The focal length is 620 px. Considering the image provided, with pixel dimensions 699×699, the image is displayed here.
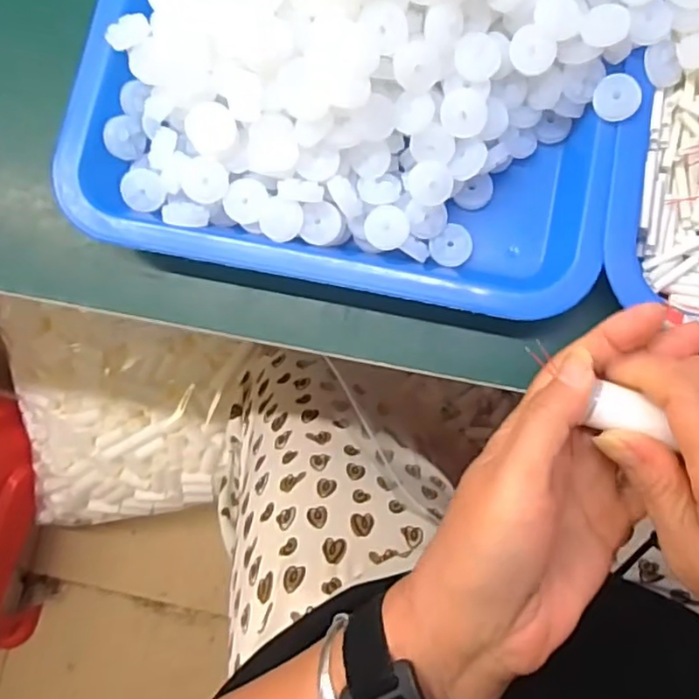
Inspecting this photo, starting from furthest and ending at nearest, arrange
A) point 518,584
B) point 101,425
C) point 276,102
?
point 101,425
point 276,102
point 518,584

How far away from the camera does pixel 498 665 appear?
23.8cm

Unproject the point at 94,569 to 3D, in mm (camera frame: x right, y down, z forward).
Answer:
(-446, 391, 1245)

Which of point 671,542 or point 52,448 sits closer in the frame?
point 671,542

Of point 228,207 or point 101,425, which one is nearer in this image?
point 228,207

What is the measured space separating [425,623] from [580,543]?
7.2cm

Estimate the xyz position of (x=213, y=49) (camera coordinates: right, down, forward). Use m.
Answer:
(-0.058, -0.136, 0.280)

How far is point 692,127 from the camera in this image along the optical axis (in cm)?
26.6

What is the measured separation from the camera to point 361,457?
1.799ft

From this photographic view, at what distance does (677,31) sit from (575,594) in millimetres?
258

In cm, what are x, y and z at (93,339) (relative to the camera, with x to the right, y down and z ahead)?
(-32.6, -1.9, 87.8)

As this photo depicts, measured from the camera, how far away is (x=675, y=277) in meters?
0.276

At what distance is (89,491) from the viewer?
0.947m

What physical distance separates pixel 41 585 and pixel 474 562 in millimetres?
1144

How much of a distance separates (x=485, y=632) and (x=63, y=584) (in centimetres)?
108.8

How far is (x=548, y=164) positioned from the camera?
0.301 m

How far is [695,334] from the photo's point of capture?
24.3 centimetres

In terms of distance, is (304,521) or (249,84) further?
(304,521)

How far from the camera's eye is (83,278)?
13.58 inches

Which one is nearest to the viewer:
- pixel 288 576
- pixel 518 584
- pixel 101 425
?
pixel 518 584

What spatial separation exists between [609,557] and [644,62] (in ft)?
0.731

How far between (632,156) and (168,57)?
8.73 inches

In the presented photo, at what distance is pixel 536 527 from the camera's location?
8.86 inches
